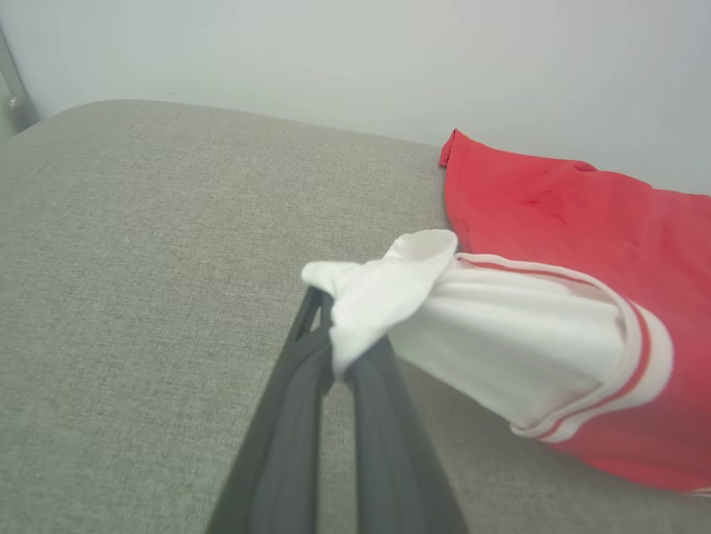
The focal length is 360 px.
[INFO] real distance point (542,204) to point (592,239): 51 mm
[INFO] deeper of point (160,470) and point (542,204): point (542,204)
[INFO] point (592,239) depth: 296 mm
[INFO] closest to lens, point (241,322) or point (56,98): point (241,322)
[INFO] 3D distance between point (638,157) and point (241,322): 714 mm
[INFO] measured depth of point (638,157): 604 mm
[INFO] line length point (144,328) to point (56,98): 711 mm
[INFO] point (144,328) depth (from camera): 197 mm
